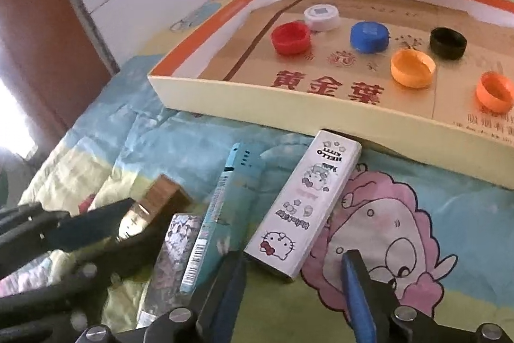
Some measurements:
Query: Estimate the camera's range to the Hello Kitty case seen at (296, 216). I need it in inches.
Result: Roughly 5.1in
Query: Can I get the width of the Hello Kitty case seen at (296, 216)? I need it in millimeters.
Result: Roughly 25mm
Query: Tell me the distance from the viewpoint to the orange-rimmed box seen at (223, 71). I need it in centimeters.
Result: Roughly 21.4cm
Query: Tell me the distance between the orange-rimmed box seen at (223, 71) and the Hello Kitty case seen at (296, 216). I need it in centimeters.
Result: Roughly 14.5cm
